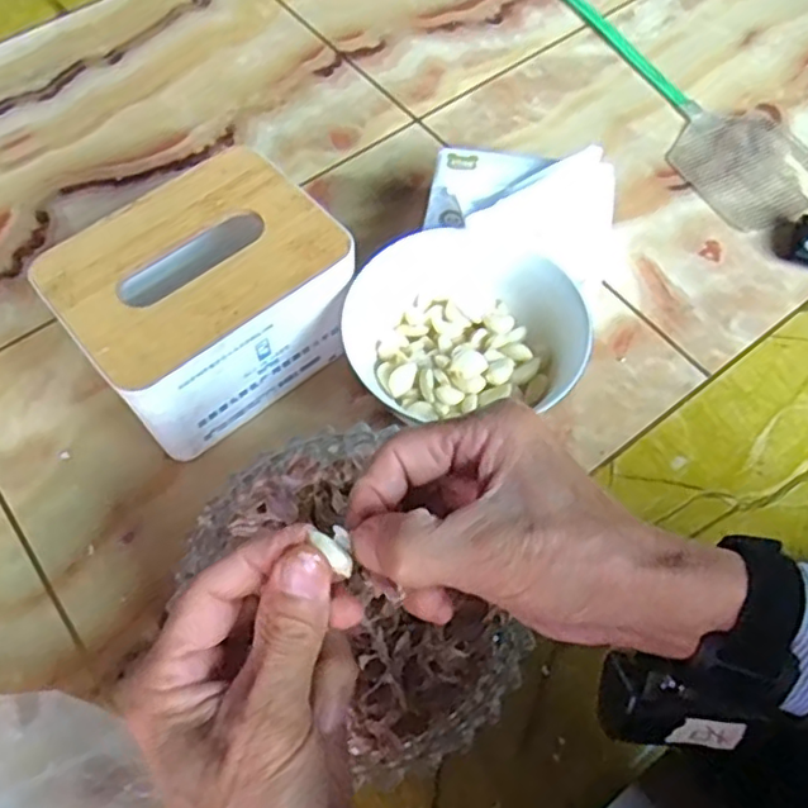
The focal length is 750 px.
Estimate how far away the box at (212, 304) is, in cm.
46.4
